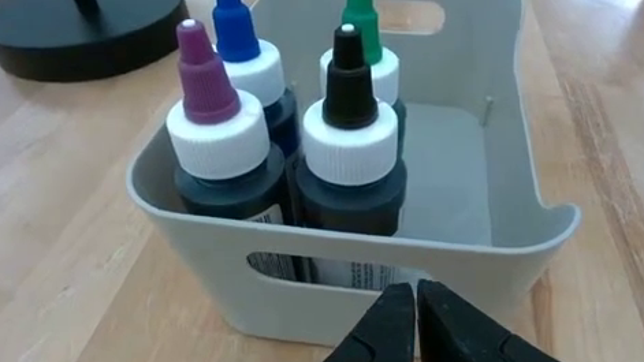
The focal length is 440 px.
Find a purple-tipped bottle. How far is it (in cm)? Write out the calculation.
Location: (231, 183)
Edges: (168, 132), (263, 117)
Size in pixels = sqrt((263 - 168)^2 + (132 - 117)^2) = 96 px
Actual size: about 2.8 cm
Depth = focal length * actual size / size in pixels = 440 * 2.8 / 96 = 12.8 cm
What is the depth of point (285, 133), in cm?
16.6
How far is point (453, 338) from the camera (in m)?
0.075
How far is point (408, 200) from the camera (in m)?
0.241
